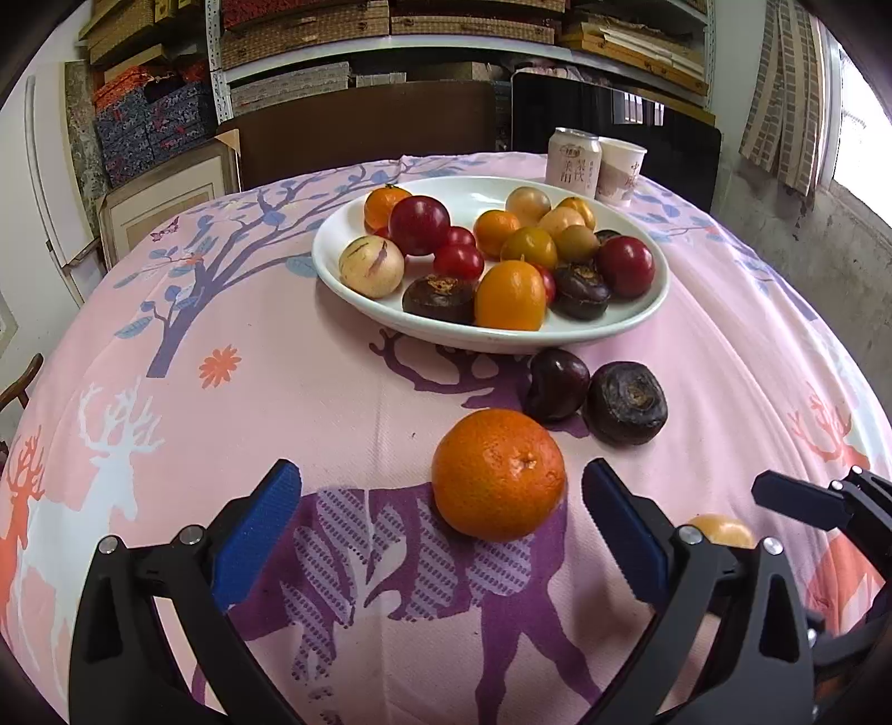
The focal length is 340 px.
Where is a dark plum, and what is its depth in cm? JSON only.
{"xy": [557, 391], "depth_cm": 14.4}
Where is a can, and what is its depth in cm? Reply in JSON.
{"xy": [573, 162], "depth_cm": 31.9}
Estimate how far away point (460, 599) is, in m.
0.10
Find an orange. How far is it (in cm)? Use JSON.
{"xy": [498, 474], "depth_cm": 10.2}
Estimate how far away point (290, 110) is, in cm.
76.1
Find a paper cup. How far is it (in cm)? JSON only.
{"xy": [621, 172], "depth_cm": 33.1}
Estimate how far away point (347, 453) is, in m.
0.15
